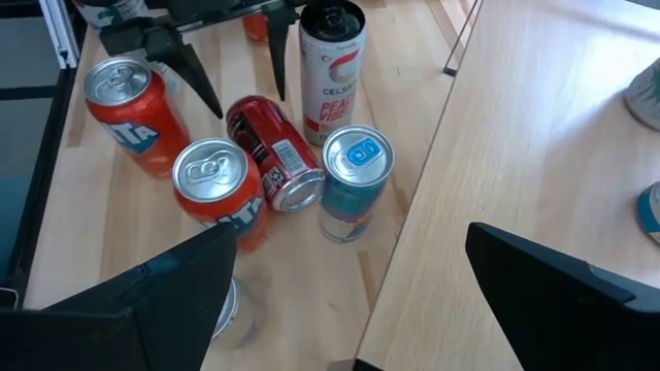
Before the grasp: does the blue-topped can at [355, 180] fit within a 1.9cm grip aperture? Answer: no
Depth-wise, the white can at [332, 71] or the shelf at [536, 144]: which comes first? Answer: shelf
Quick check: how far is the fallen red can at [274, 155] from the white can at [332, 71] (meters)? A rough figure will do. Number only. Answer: 0.09
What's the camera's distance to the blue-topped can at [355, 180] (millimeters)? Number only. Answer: 235
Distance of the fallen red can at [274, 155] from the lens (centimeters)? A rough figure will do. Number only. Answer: 32
